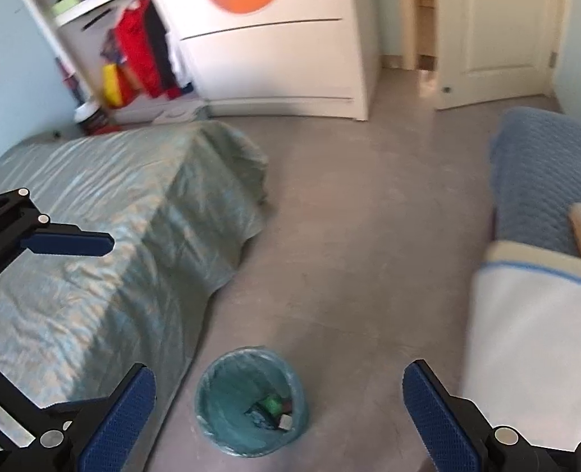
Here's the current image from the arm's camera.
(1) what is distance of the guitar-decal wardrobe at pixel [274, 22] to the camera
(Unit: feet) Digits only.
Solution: 4.0
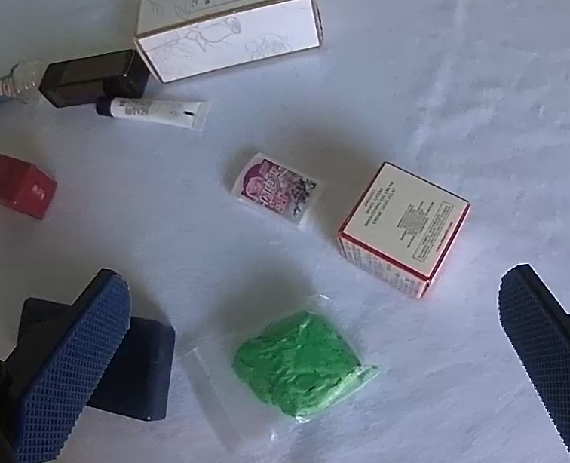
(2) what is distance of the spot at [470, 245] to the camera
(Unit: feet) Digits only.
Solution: 0.7
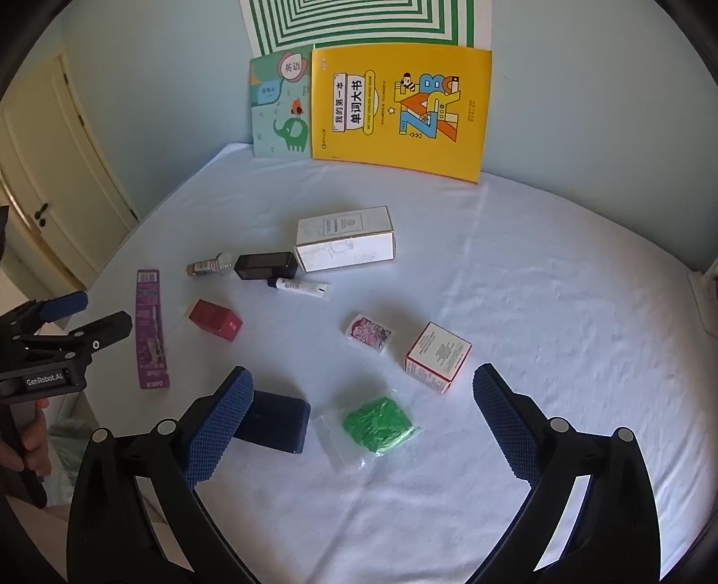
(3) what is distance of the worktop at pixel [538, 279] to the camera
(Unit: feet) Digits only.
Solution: 1.0
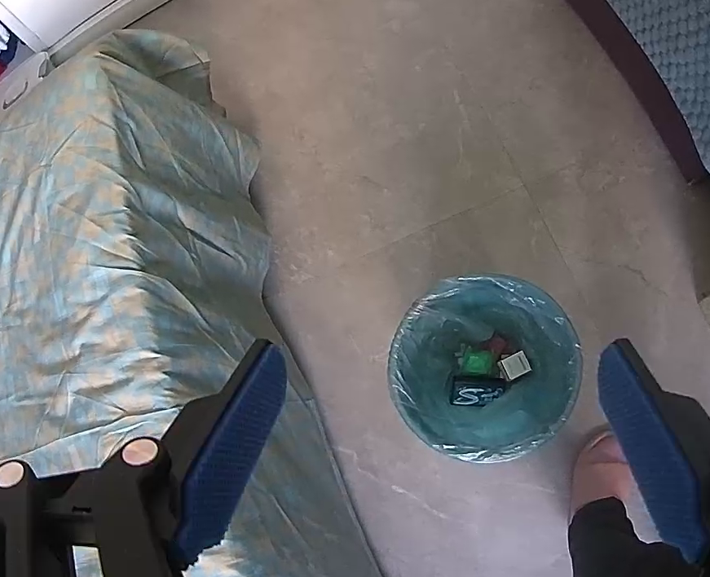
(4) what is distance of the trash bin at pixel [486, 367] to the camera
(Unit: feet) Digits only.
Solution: 2.7
